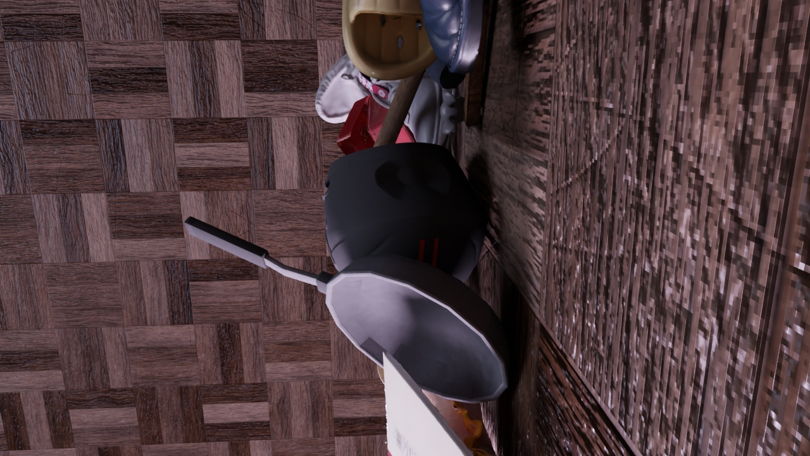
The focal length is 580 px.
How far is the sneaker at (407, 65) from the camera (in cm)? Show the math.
Edges: (359, 16), (396, 141)
True span across the view ≈ 18.3 cm
Apparent span = sqrt((396 - 359)^2 + (141 - 16)^2) = 130 px
Depth = focal length * true span / apparent span = 580 * 18.3 / 130 = 81.6 cm
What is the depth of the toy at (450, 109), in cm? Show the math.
Edges: (451, 89), (451, 133)
True span across the view ≈ 4.9 cm
Apparent span = 133 - 89 = 44 px
Depth = focal length * true span / apparent span = 580 * 4.9 / 44 = 64.6 cm
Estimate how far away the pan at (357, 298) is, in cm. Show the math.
Edges: (183, 222), (507, 383)
True span across the view ≈ 34.0 cm
Apparent span = sqrt((507 - 183)^2 + (383 - 222)^2) = 362 px
Depth = focal length * true span / apparent span = 580 * 34.0 / 362 = 54.5 cm
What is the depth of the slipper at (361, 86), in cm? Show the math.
Edges: (321, 80), (428, 112)
True span across the view ≈ 18.8 cm
Apparent span = sqrt((428 - 321)^2 + (112 - 80)^2) = 112 px
Depth = focal length * true span / apparent span = 580 * 18.8 / 112 = 97.4 cm
